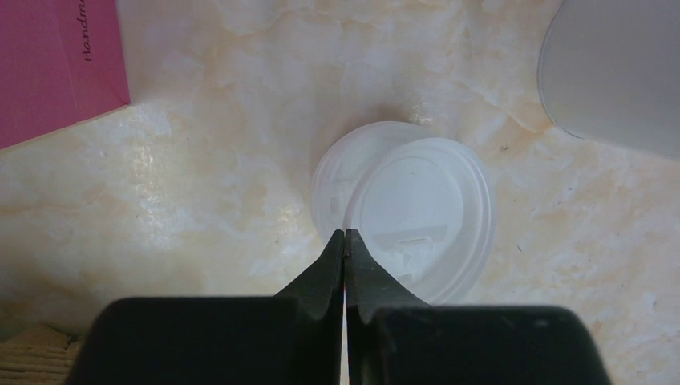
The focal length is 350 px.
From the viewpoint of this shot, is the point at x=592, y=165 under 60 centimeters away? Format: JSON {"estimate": true}
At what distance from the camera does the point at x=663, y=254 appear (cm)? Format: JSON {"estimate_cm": 28.5}
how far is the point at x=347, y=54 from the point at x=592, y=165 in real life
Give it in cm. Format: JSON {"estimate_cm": 19.2}
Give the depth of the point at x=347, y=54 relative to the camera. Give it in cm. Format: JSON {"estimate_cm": 19.8}
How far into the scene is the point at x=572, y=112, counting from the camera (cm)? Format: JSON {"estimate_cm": 20.7}
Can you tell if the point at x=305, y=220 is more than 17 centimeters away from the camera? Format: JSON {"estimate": true}
